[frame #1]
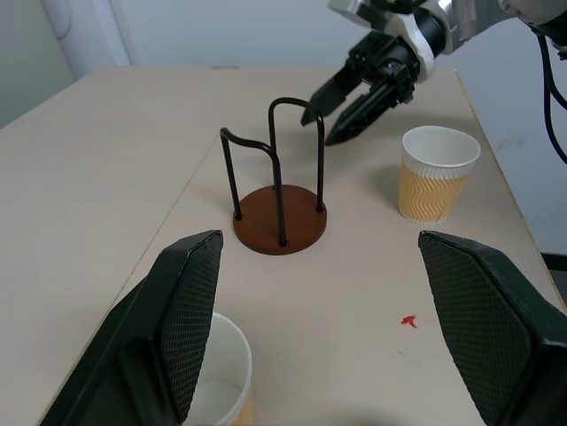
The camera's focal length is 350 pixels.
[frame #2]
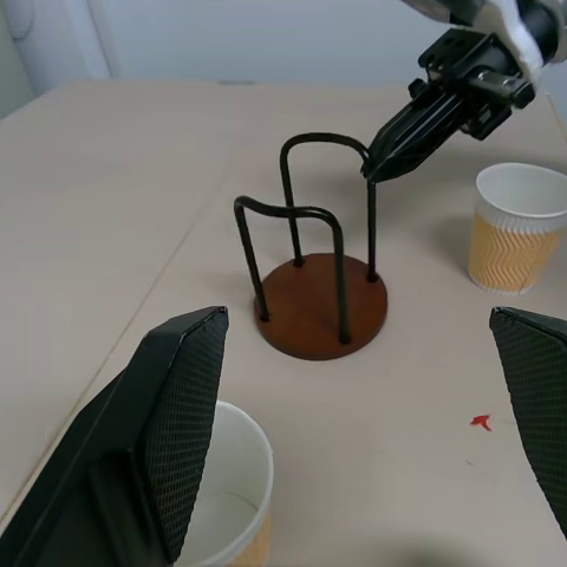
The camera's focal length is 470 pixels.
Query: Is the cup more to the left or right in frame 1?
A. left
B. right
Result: B
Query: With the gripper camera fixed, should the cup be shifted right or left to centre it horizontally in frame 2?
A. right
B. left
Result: B
